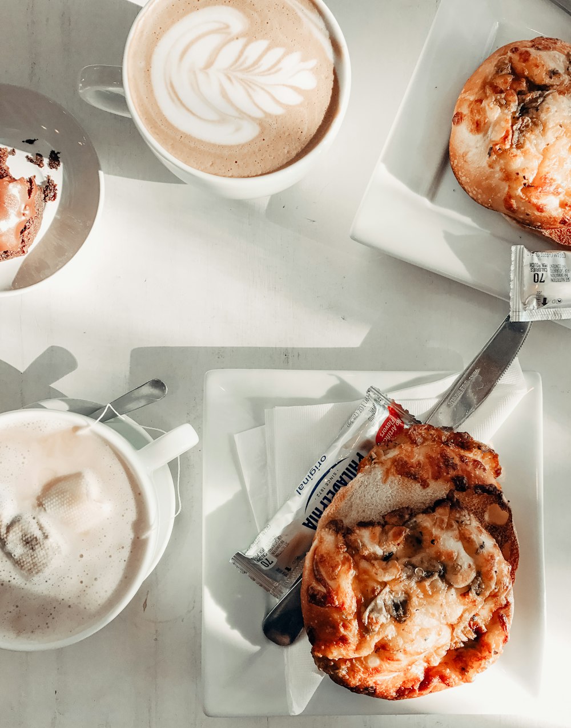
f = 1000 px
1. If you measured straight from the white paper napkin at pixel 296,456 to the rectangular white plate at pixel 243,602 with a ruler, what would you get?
0.083m
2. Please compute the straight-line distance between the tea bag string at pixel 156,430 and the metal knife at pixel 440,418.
0.162m
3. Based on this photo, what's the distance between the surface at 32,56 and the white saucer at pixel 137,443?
0.236m
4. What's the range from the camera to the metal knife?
0.537m
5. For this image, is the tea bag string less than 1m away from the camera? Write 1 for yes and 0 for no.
1
